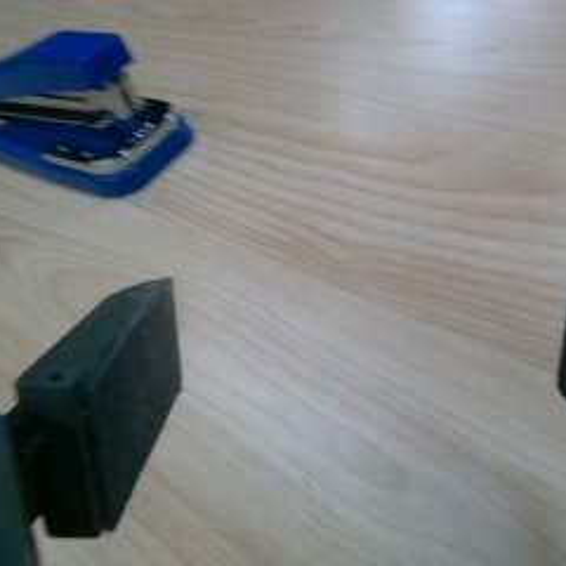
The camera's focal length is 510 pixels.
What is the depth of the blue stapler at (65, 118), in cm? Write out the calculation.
True size ≈ 7.7 cm
Edge pixels: (16, 54), (124, 194)
Size in pixels = sqrt((124 - 16)^2 + (194 - 54)^2) = 177 px
Depth = focal length * true size / size in pixels = 510 * 7.7 / 177 = 22.2 cm
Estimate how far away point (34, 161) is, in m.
0.244
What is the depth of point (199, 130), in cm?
26.0
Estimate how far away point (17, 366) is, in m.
0.171
